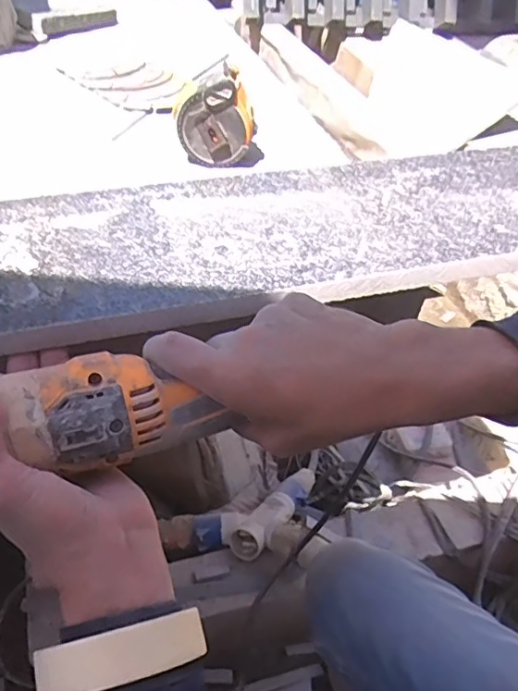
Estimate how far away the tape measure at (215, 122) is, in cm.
49.0
